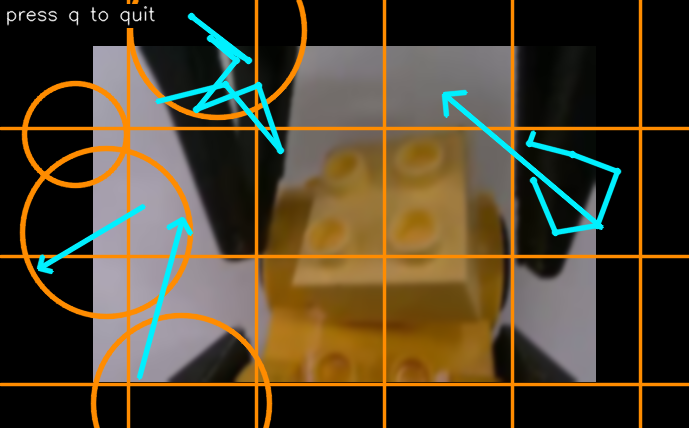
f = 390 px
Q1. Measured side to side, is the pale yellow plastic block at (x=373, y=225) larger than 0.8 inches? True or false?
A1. True.

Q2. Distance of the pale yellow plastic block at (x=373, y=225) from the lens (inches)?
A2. The depth is 3.0 inches.

